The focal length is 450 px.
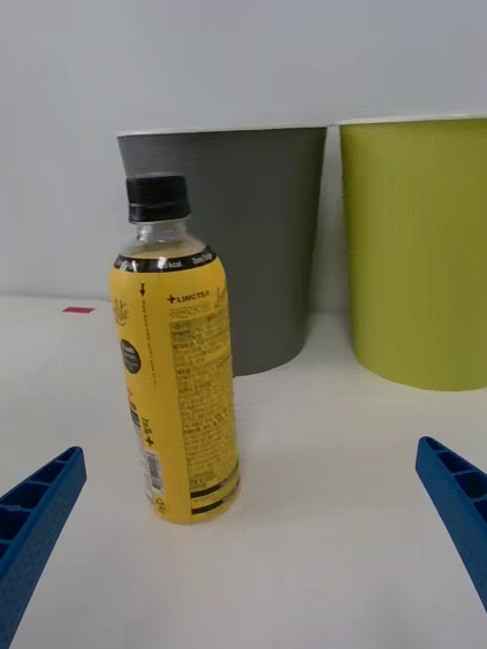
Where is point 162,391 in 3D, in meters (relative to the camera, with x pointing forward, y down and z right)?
(0.240, 0.036, -0.043)

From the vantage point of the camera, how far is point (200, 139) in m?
0.341

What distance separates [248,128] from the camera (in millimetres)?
340

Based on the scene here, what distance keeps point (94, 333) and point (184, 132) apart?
1.006 ft

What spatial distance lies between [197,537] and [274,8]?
0.489m

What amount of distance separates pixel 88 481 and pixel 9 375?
21.0 centimetres

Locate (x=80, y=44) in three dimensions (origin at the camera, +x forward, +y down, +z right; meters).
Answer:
(0.511, -0.318, -0.185)

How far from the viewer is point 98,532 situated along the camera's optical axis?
279mm

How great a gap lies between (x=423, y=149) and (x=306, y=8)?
0.790ft

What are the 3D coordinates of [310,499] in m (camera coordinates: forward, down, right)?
(0.294, 0.115, 0.044)

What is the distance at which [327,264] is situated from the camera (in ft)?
1.822

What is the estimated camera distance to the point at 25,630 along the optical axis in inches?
8.91

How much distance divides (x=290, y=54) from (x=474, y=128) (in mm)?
250

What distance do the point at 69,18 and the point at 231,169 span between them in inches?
12.71

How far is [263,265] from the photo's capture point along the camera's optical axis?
0.401 metres

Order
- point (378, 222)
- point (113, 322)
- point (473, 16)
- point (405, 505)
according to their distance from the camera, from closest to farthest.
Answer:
point (405, 505) < point (378, 222) < point (473, 16) < point (113, 322)

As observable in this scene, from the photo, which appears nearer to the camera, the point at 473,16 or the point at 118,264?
the point at 118,264

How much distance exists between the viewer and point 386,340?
0.412 meters

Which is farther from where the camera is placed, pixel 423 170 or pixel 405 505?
pixel 423 170

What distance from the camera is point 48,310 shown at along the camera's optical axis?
646 millimetres

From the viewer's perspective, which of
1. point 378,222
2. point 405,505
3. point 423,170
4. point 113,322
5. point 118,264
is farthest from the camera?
point 113,322

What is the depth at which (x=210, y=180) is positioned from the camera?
356 millimetres

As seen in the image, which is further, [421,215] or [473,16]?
[473,16]
